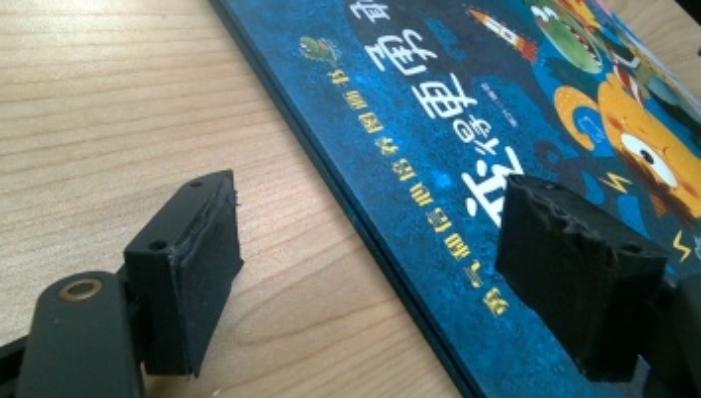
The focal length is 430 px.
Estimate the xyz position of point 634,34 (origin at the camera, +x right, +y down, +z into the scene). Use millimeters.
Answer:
(218, -126, 339)

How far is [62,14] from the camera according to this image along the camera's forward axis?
0.116 metres

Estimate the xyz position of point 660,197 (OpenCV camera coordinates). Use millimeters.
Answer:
(144, -1, 207)

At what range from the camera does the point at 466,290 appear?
127mm

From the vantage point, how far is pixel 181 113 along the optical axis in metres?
0.119

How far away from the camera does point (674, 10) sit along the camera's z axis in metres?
0.426

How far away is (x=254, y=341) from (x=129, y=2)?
0.110 meters

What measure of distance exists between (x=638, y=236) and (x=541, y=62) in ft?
0.581

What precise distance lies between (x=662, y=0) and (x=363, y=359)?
48.9 cm

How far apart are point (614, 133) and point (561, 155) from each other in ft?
0.182

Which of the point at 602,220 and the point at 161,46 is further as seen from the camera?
the point at 161,46

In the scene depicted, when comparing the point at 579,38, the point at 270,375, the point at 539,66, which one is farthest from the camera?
the point at 579,38

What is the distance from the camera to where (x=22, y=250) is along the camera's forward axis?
8.5 cm

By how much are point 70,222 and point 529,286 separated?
0.325 ft

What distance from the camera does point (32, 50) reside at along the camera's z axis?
107mm

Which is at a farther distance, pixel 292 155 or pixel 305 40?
pixel 305 40

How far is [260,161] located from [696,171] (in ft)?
0.792

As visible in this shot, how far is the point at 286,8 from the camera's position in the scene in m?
0.154

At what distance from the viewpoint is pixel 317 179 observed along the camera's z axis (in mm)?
130

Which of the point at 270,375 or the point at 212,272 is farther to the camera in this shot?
the point at 270,375

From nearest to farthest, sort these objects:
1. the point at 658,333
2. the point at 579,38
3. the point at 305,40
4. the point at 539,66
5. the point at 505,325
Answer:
1. the point at 658,333
2. the point at 505,325
3. the point at 305,40
4. the point at 539,66
5. the point at 579,38

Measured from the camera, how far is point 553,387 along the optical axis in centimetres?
12.3

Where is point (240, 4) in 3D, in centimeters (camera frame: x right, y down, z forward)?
(-3.8, -6.7, 14.5)
